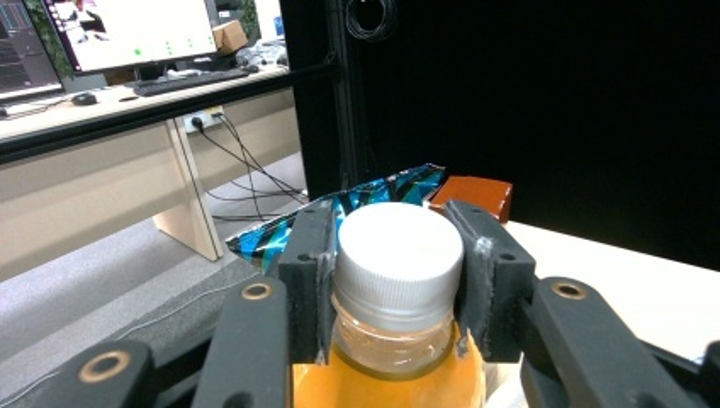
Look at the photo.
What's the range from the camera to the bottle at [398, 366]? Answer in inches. Around 3.3 in.
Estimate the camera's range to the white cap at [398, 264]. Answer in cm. Close to 7.8 cm.
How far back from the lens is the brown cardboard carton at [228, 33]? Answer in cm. It's about 177.4 cm away.
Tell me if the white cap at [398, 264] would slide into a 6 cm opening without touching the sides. yes
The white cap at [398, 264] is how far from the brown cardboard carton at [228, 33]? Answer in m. Somewhere around 1.999 m.
